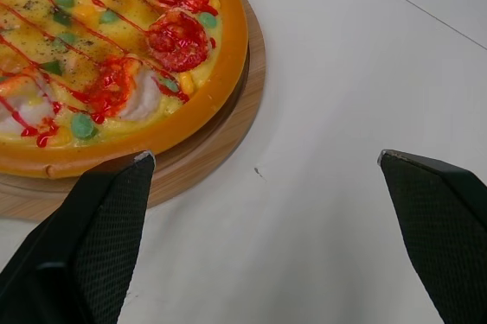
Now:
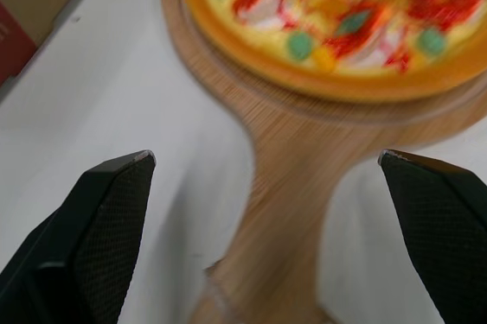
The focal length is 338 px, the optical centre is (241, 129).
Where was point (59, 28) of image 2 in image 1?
out of view
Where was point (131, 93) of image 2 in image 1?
out of view
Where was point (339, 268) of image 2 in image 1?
out of view
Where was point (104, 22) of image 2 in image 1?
out of view
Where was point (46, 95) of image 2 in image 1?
out of view
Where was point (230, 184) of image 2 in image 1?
out of view
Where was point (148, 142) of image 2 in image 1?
out of view
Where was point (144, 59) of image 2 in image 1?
out of view
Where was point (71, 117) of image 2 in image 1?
out of view
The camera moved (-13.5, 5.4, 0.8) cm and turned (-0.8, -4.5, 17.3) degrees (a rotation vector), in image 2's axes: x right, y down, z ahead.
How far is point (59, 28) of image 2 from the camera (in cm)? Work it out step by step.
Same point in image 1: out of view, so can't triangulate
Depth by eye: about 17.7 cm
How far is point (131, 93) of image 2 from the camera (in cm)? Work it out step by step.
Same point in image 1: out of view, so can't triangulate
Depth by eye: about 16.1 cm
